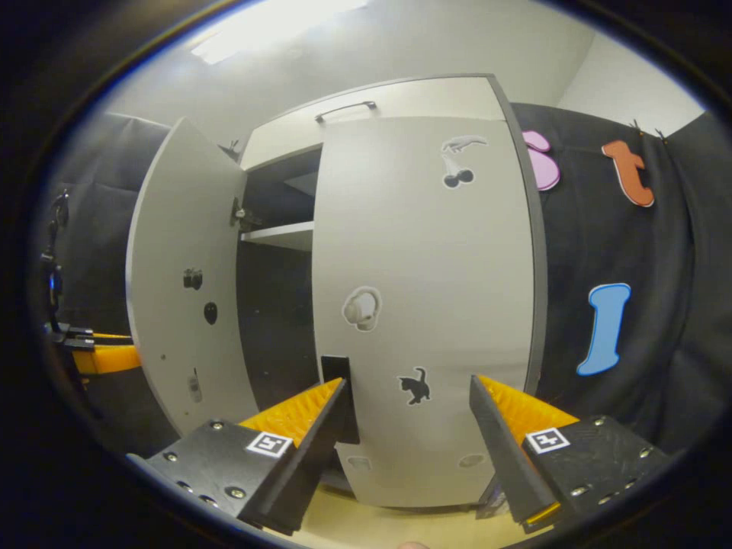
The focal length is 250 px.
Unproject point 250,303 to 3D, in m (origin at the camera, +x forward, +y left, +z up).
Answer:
(0.455, 0.236, -0.063)

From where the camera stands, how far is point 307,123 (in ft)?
1.18

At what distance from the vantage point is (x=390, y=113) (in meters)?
0.30

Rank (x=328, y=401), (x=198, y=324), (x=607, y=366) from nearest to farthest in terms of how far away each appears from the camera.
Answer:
(x=328, y=401), (x=198, y=324), (x=607, y=366)

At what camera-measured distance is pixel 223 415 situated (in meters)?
0.32

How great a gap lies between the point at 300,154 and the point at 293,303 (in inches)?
15.53

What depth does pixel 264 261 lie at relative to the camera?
0.50 m

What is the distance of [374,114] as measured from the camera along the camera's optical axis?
1.014ft

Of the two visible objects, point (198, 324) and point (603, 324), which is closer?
point (198, 324)

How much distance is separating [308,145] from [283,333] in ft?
1.49

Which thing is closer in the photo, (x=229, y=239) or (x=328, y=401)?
(x=328, y=401)

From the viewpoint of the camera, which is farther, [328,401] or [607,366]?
[607,366]

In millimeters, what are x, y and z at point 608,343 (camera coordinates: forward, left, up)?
(386, -637, -213)

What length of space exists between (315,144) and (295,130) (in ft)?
0.27

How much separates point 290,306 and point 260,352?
159mm

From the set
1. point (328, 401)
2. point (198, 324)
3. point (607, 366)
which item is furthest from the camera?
point (607, 366)

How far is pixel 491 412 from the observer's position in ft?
0.30

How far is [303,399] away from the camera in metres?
0.12

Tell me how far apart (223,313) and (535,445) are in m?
0.46

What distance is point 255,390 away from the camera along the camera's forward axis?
42.0cm

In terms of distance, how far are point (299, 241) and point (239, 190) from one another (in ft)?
0.58

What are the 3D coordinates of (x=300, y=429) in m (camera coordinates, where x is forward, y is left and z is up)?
(0.087, 0.033, -0.077)

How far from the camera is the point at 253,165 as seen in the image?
0.40 metres
